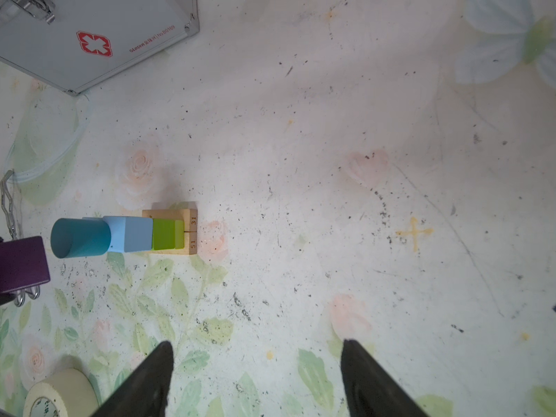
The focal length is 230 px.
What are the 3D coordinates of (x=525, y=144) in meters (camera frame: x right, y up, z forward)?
(0.180, 0.044, 0.191)

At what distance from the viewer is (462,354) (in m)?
0.189

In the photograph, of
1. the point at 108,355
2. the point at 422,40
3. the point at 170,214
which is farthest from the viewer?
the point at 108,355

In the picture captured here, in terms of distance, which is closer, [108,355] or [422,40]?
[422,40]

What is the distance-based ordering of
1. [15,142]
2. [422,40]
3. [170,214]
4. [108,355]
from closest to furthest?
[422,40]
[170,214]
[108,355]
[15,142]

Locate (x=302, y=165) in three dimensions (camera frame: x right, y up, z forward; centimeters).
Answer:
(2.4, 3.9, 23.9)

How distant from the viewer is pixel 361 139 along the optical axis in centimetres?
22.5

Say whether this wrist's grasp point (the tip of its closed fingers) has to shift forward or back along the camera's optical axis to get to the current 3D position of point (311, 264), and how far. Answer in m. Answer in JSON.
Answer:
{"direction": "forward", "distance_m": 0.137}

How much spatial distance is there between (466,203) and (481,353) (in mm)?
107

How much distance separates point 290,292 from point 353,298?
0.193 ft

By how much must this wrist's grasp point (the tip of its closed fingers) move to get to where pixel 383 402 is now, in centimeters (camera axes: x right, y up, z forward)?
(3.8, 0.5, -2.7)

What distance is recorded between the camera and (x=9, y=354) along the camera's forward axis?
0.372 m

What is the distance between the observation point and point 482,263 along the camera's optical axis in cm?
19.1

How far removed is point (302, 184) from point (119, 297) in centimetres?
28.6

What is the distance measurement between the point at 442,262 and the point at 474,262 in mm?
20

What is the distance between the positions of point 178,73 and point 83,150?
7.83 inches

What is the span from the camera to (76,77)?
326 mm

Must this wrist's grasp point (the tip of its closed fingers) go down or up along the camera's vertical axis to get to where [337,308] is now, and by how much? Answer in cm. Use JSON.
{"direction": "down", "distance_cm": 3.2}

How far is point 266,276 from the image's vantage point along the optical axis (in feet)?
0.789

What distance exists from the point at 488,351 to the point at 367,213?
5.02 inches

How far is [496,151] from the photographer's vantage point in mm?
196

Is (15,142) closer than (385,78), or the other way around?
(385,78)

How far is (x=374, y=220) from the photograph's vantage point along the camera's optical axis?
0.216 metres

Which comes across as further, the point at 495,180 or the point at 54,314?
the point at 54,314

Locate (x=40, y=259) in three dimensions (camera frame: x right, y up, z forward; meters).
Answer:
(-0.154, -0.030, 0.137)

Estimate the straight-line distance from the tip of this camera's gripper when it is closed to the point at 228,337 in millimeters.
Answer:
180

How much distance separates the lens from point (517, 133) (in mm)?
193
